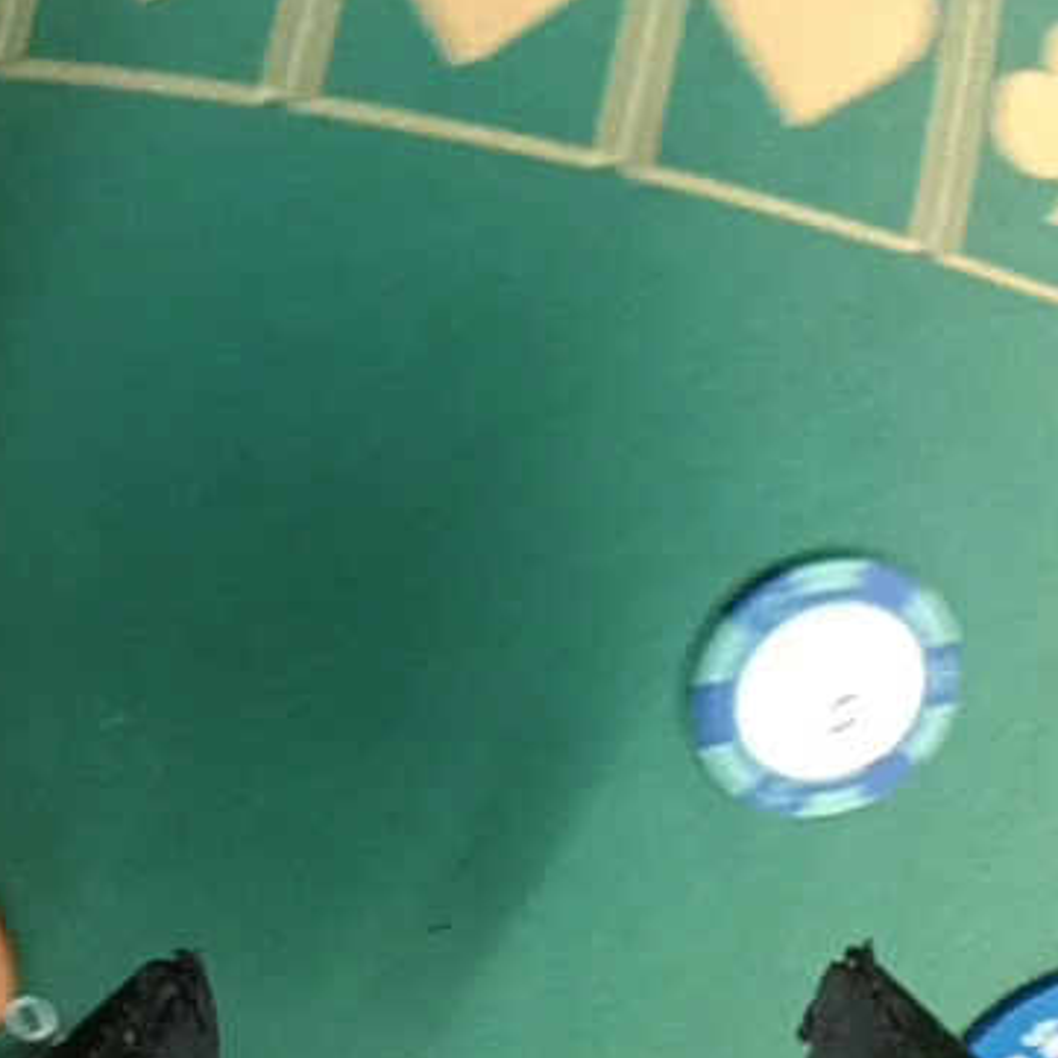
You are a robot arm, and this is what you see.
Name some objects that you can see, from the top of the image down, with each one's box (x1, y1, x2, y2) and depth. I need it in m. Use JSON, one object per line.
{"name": "blue white poker chip", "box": [689, 560, 961, 818], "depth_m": 0.136}
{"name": "small white ring", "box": [0, 994, 62, 1043], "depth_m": 0.151}

